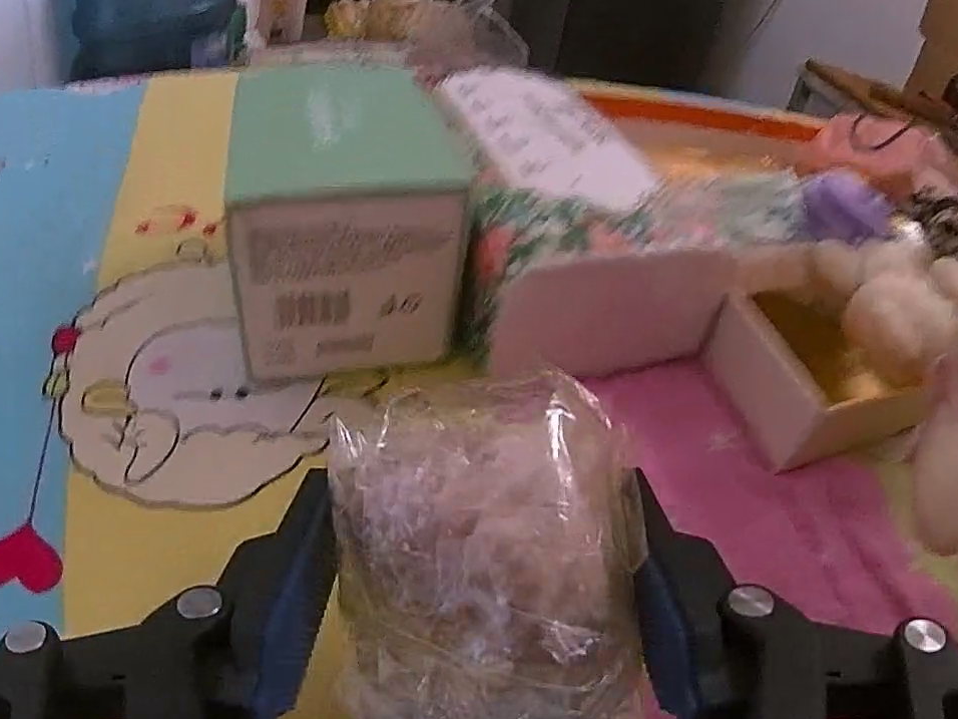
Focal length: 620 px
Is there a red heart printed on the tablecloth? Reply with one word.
Yes

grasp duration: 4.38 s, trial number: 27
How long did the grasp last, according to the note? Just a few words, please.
4.38 s

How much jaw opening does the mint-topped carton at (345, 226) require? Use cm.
6.2 cm.

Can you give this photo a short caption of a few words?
Gripper holding a clear-wrapped item over a colorful table

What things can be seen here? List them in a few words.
Green-topped box, clear-wrapped item, floral box, open small box, cartoon tablecloth, gripper

